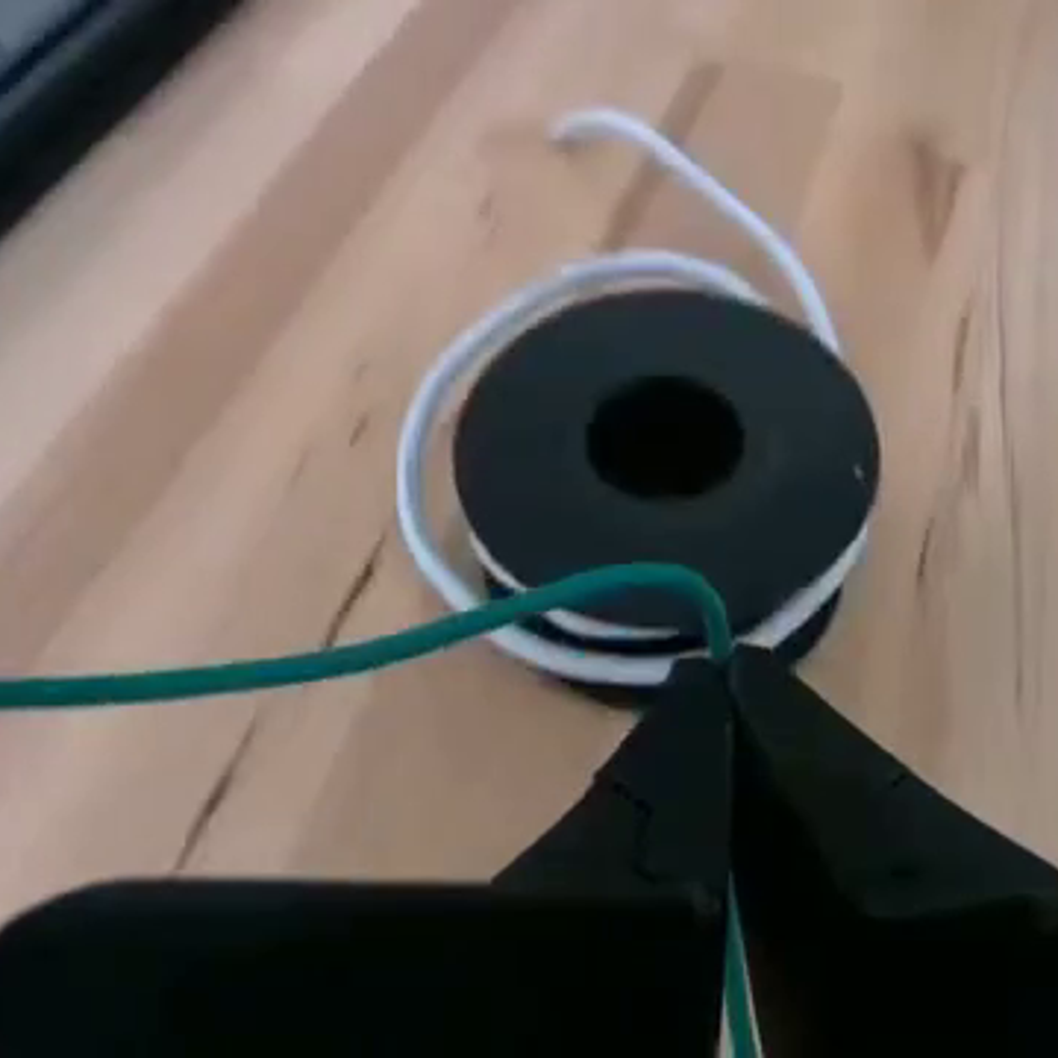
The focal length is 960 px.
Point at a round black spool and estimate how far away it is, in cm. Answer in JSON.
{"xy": [668, 442], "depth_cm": 16.1}
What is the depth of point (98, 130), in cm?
24.7
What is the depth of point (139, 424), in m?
0.197
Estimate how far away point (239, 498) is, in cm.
18.7
